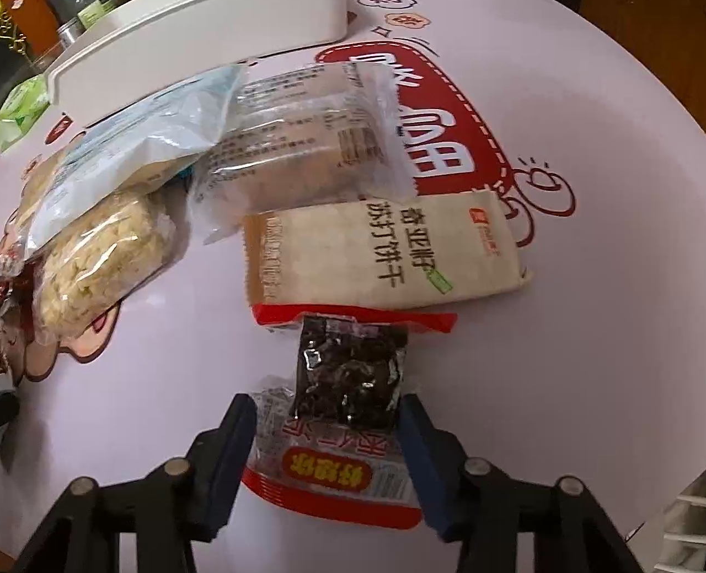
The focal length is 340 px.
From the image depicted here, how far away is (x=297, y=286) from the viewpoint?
0.136m

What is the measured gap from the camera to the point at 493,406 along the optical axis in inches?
4.93

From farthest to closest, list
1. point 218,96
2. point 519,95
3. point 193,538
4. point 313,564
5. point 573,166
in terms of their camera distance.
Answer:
point 519,95 → point 573,166 → point 218,96 → point 313,564 → point 193,538

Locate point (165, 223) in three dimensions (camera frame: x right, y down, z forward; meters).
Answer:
(-0.096, -0.035, 0.154)

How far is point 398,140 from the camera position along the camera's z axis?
0.156m

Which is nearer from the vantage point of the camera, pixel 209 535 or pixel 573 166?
pixel 209 535

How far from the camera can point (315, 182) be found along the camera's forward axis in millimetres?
149

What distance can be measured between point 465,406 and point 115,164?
7.44 inches

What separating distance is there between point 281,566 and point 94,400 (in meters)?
0.126

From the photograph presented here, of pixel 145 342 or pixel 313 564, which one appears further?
pixel 145 342

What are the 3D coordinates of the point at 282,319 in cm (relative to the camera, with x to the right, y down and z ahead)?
(-2.8, 1.3, 13.0)

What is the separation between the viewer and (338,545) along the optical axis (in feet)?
0.342

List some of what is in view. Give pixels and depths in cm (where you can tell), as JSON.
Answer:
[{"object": "beige cracker pack", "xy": [379, 254], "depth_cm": 14.1}, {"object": "clear-wrapped biscuit pack", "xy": [302, 144]}]

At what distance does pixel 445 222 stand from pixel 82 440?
8.52 inches

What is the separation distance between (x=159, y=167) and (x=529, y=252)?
0.182 m

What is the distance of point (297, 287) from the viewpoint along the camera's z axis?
13.6 cm

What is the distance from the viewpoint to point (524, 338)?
0.448 ft

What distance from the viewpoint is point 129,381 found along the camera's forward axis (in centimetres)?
13.6
